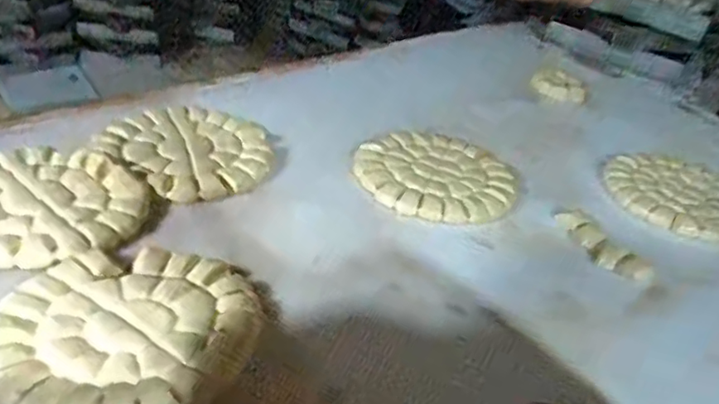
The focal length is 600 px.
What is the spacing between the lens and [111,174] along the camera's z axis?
0.932m

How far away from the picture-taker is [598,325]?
113.0 cm

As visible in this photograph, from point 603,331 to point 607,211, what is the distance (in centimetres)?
23.4

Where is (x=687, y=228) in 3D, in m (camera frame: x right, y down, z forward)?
(0.598, 0.049, 1.103)

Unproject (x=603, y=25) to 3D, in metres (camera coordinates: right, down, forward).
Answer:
(0.626, -0.454, 1.552)

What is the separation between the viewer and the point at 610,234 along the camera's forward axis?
1028 mm

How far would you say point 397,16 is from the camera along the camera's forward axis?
225.5 centimetres

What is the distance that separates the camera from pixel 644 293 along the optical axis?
1049 mm

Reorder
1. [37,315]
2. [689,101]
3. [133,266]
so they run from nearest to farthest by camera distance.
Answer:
[37,315]
[133,266]
[689,101]

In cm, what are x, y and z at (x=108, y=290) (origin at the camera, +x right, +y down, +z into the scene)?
(-30.6, 10.9, 73.9)

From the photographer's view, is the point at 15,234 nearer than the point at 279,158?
Yes

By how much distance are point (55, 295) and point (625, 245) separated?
858mm

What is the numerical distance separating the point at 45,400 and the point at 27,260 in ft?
0.745

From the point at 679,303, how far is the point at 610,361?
17.5cm

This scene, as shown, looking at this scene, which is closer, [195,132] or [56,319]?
[56,319]

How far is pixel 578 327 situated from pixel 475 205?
31.8 centimetres

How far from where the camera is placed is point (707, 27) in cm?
168.9

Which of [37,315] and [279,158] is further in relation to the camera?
[279,158]

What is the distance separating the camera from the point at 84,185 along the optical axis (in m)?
0.907

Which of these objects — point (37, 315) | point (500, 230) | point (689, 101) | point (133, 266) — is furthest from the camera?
point (689, 101)

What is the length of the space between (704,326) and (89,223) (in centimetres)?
112.8

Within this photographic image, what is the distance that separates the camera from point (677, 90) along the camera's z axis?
1.538 m

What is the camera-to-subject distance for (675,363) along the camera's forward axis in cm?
122.3
